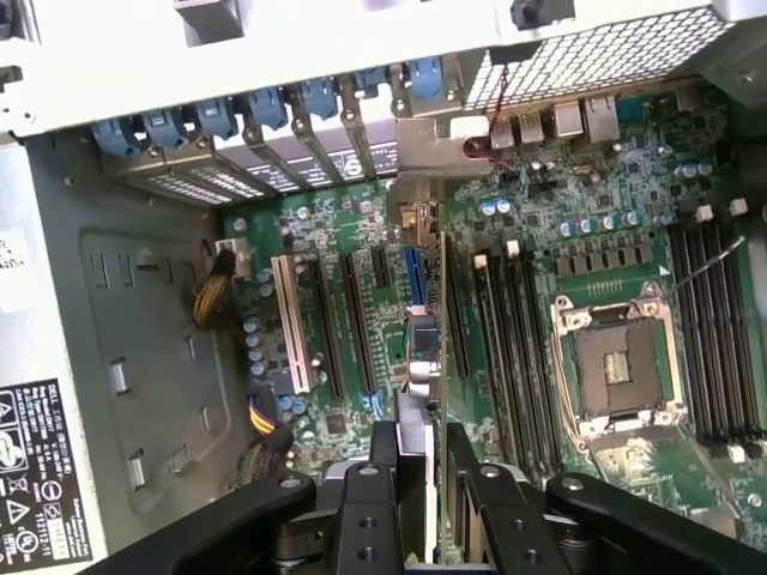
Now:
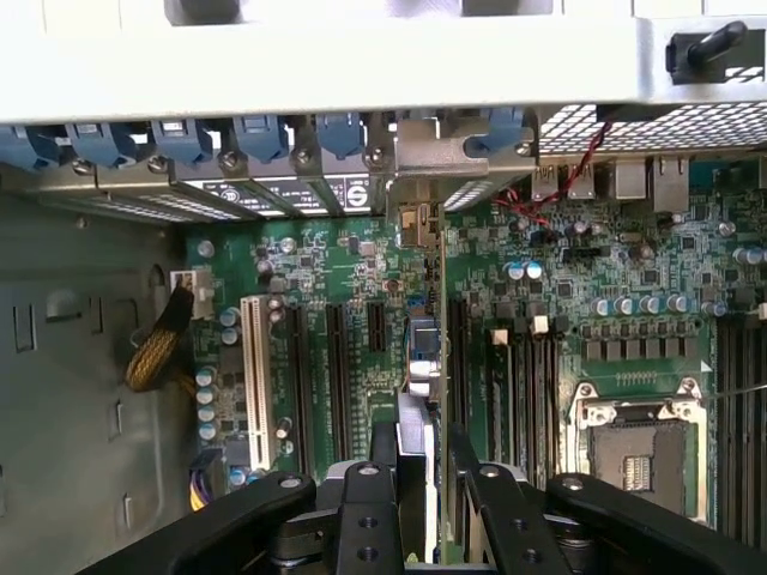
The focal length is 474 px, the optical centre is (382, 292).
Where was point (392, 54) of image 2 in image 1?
[339, 40]
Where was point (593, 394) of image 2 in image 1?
[569, 305]
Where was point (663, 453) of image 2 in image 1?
[636, 347]
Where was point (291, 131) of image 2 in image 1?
[289, 107]
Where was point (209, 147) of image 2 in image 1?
[236, 126]
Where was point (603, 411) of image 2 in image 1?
[578, 316]
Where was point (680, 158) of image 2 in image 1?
[606, 96]
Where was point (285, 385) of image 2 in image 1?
[314, 325]
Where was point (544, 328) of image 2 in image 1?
[516, 250]
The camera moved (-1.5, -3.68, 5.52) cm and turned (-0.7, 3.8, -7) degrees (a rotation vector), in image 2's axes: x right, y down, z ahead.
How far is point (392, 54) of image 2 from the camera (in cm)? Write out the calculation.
In image 1: (339, 40)
Lens distortion: small
Corrected for the turn = (339, 40) rotated by (0.7, -3.8, 7) degrees = (339, 26)
Parallax in x = 339 - 392 = -53 px
Pixels from centre = 339 - 382 = -43 px
Depth = (focal length * move right - pixels from centre * move ahead) / parallax = (474 * (-1.5) - (-43) * 5.52) / (-53) = (-711 - (-237.36)) / (-53) = -473.64 / (-53) = 8.9 cm
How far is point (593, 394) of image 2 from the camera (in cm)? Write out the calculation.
In image 1: (569, 305)
Lens distortion: small
Corrected for the turn = (569, 305) rotated by (0.7, -3.8, 7) degrees = (531, 319)
Parallax in y = 319 - 394 = -75 px
Pixels from centre = 319 - 292 = 27 px
Depth = (focal length * move down - pixels from centre * move ahead) / parallax = (474 * (-3.68) - 27 * 5.52) / (-75) = (-1744.32 - 149.04) / (-75) = -1893.36 / (-75) = 25.2 cm
